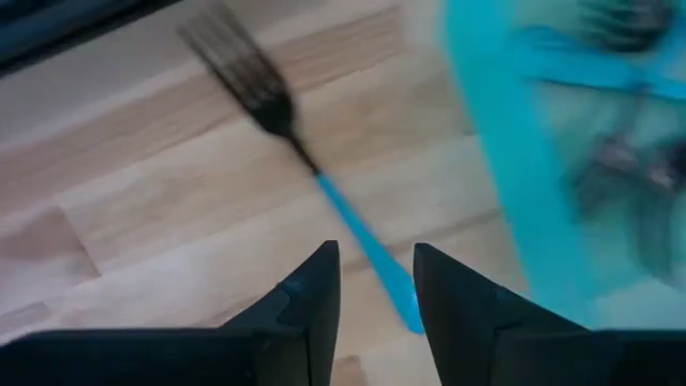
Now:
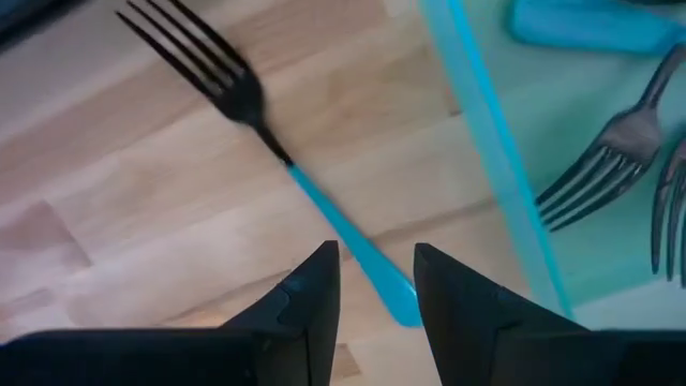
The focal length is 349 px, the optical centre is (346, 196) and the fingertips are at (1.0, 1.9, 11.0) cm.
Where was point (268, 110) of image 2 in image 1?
[298, 123]
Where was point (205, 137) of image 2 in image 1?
[235, 147]
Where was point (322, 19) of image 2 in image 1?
[354, 47]
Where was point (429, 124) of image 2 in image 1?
[445, 142]
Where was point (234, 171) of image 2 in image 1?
[261, 179]
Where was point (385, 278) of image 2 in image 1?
[400, 287]
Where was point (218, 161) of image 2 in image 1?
[246, 170]
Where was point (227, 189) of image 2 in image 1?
[253, 197]
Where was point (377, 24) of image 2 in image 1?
[402, 53]
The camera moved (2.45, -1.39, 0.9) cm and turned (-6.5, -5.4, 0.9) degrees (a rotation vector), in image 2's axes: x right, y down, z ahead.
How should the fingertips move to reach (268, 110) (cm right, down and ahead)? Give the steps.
Match in image 1: (298, 123)
Lens distortion: small
Corrected for the turn = (298, 123) rotated by (6.5, 5.4, -0.9) degrees = (329, 82)
Parallax in x = 329 - 268 = 61 px
Pixels from centre = 329 - 346 = -17 px
Depth = (focal length · move right - pixels from centre · move ahead) / parallax = (349 · 2.45 - (-17) · 0.9) / 61 = (855.05 - (-15.3)) / 61 = 870.35 / 61 = 14.3 cm
Right of the camera = (x - centre x) · depth / focal length = (268 - 346) · 14.3 / 349 = -3.2 cm
Down from the camera = (y - centre y) · depth / focal length = (110 - 196) · 14.3 / 349 = -3.5 cm
From the fingertips = (right, down, depth) - fingertips = (-3.2, -3.5, 14.3) - (1.0, 1.9, 11.0) = (-4.2, -5.4, 3.3) cm
Between the fingers? no
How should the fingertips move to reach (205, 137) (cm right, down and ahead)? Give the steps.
Match in image 1: (235, 147)
Lens distortion: small
Corrected for the turn = (235, 147) rotated by (6.5, 5.4, -0.9) degrees = (267, 109)
Parallax in x = 267 - 205 = 62 px
Pixels from centre = 267 - 346 = -79 px
Depth = (focal length · move right - pixels from centre · move ahead) / parallax = (349 · 2.45 - (-79) · 0.9) / 62 = (855.05 - (-71.1)) / 62 = 926.15 / 62 = 14.9 cm
Right of the camera = (x - centre x) · depth / focal length = (205 - 346) · 14.9 / 349 = -6.0 cm
Down from the camera = (y - centre y) · depth / focal length = (137 - 196) · 14.9 / 349 = -2.5 cm
From the fingertips = (right, down, depth) - fingertips = (-6.0, -2.5, 14.9) - (1.0, 1.9, 11.0) = (-7.0, -4.4, 3.9) cm
Between the fingers? no
